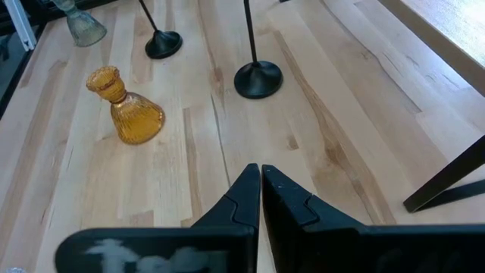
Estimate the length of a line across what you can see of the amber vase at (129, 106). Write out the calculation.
Actual span: about 10.1 cm
Edges: (104, 67), (150, 138)
Span in pixels = sqrt((150 - 104)^2 + (138 - 67)^2) = 85 px
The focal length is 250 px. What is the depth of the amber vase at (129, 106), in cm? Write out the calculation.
Distance = focal length * actual span / span in pixels = 250 * 10.1 / 85 = 29.7 cm
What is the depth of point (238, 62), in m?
0.381
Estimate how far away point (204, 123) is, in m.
0.326
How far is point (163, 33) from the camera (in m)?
0.427
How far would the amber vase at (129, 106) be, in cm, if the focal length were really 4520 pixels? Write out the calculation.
Distance = focal length * actual span / span in pixels = 4520 * 10.1 / 85 = 537.1 cm
